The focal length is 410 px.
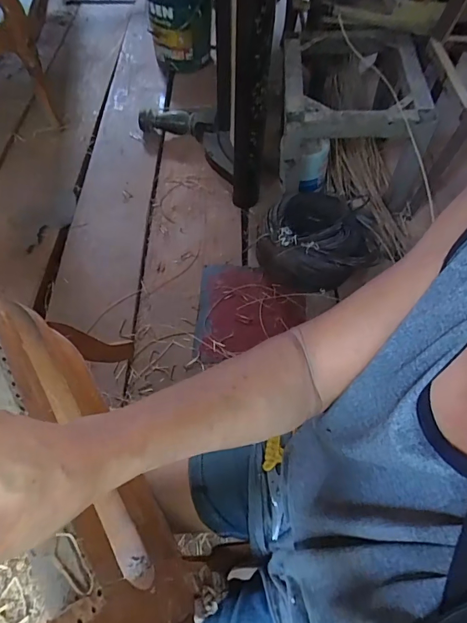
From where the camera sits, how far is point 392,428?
0.893 feet

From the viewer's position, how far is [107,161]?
144.1 cm

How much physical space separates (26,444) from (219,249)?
1091mm

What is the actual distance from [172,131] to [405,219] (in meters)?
0.884

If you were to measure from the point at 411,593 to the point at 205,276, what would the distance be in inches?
39.60

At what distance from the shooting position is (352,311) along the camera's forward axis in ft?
1.087

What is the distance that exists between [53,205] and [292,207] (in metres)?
0.795

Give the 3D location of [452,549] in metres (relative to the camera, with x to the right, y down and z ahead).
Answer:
(0.134, 0.145, 0.248)

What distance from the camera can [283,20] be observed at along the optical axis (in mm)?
2042

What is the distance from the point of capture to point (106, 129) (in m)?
1.513

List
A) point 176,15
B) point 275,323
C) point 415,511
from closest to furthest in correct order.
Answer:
point 415,511
point 275,323
point 176,15

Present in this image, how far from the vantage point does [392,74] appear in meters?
1.450

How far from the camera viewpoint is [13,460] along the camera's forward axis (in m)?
0.188

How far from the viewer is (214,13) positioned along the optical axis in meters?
1.742

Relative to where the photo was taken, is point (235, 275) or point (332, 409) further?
point (235, 275)

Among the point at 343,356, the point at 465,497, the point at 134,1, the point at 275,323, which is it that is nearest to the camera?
the point at 465,497

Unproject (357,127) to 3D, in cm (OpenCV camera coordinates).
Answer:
(32.5, -48.4, 106.7)

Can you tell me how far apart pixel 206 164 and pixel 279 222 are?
467mm

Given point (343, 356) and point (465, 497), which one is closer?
point (465, 497)

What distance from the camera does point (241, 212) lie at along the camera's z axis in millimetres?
1305

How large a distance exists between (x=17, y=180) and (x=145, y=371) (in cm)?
75.8

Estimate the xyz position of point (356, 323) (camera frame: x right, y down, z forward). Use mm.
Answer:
(99, 10, 326)

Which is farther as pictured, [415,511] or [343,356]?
[343,356]
